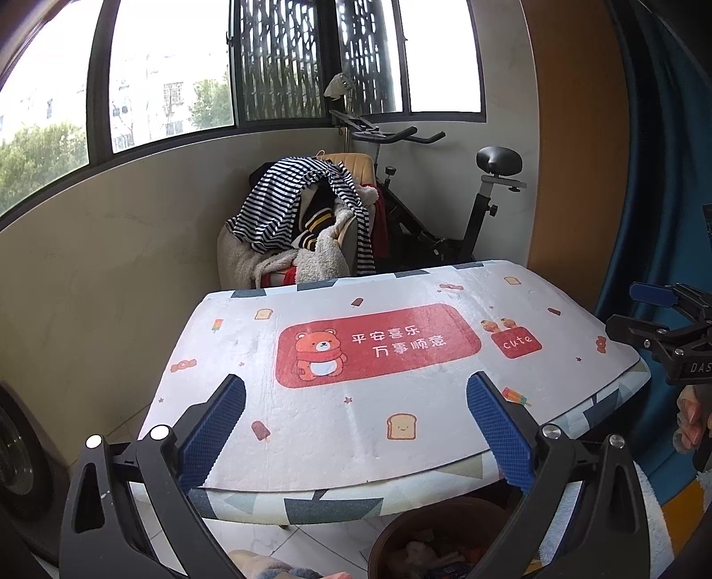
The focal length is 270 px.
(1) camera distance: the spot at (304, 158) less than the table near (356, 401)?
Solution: nope
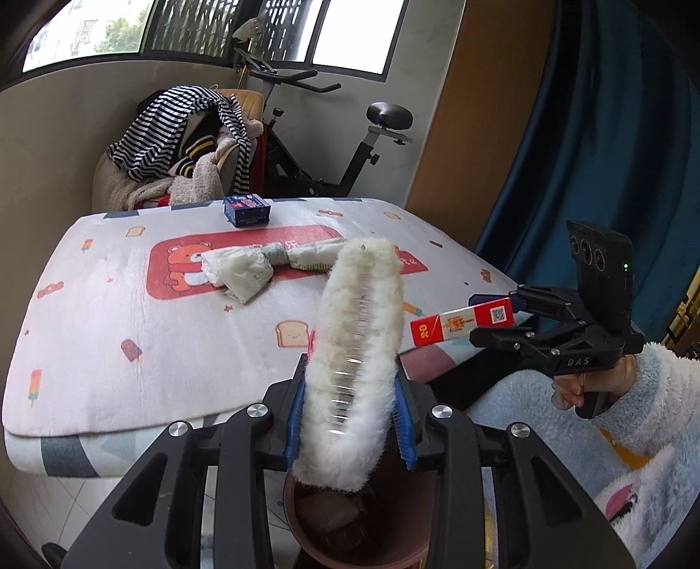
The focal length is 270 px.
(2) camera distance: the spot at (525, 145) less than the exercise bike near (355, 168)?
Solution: yep
